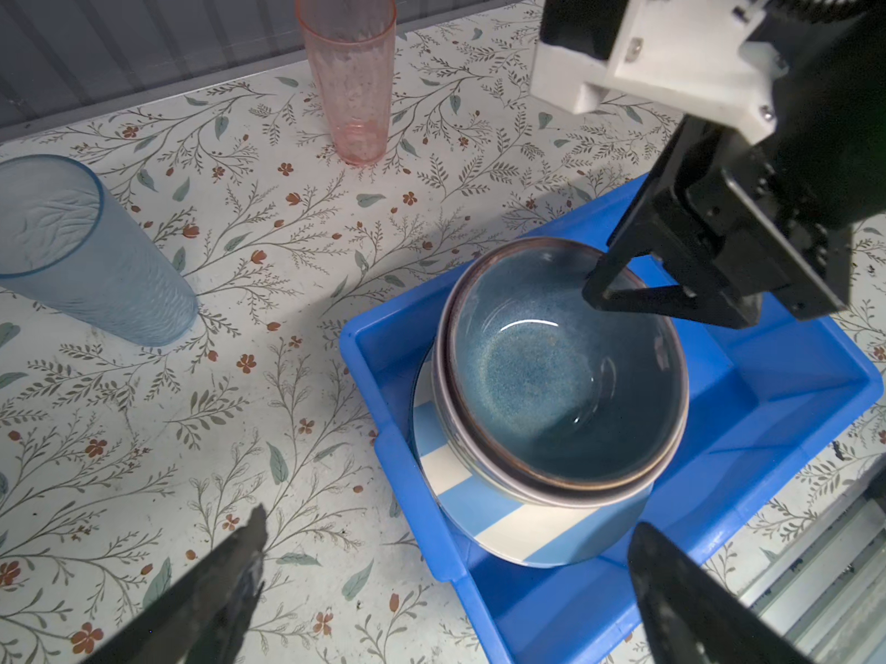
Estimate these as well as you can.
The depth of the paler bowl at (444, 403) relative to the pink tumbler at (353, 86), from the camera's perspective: closer.
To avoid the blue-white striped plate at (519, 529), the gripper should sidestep left.
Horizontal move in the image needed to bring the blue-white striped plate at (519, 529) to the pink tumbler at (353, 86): left.
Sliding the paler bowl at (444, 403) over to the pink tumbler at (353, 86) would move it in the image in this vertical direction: up.
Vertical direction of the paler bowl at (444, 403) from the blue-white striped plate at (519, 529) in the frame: up
